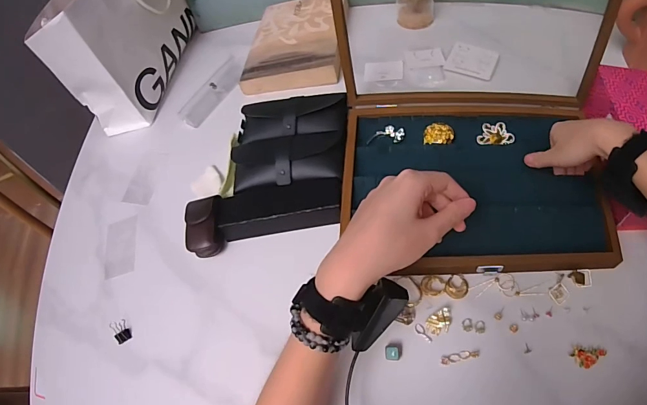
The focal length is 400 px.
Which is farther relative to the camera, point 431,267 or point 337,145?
point 337,145

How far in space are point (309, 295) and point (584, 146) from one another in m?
0.316

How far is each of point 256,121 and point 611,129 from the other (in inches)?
19.40

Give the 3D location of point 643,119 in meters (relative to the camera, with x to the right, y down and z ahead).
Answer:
(0.398, -0.126, 0.382)

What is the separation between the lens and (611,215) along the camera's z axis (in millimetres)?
412

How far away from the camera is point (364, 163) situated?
53.5 cm

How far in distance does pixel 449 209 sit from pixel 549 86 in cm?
37.7

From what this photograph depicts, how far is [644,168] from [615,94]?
19.2 cm

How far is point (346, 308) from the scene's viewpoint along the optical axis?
12.06 inches

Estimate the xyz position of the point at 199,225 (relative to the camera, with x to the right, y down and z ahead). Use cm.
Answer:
(-17.3, 2.7, 53.0)

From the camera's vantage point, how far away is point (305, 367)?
312 millimetres

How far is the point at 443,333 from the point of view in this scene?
1.391 ft

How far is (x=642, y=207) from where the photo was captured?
0.315 metres

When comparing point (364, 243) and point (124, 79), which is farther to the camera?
point (124, 79)

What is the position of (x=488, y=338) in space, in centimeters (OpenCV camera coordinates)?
(18.6, 15.5, 40.8)

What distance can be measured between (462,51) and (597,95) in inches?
10.08

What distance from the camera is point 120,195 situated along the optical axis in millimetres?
669

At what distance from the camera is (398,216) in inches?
12.43

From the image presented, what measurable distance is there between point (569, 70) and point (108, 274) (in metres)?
0.837

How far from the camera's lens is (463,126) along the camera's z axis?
1.751 ft

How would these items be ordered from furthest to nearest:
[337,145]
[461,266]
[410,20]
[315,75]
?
[410,20]
[315,75]
[337,145]
[461,266]

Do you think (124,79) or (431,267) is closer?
(431,267)

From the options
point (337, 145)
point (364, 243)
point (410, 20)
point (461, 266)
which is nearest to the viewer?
point (364, 243)
